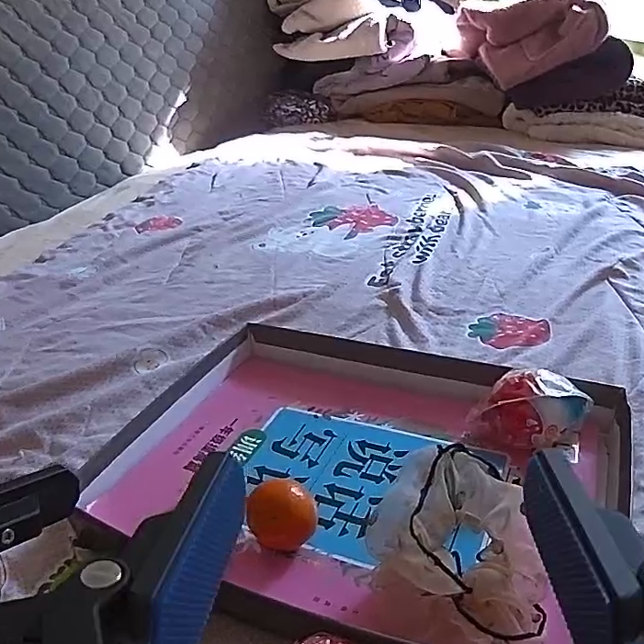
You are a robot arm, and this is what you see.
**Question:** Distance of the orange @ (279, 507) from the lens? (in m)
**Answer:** 0.272 m

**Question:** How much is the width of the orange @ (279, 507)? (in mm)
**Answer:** 37 mm

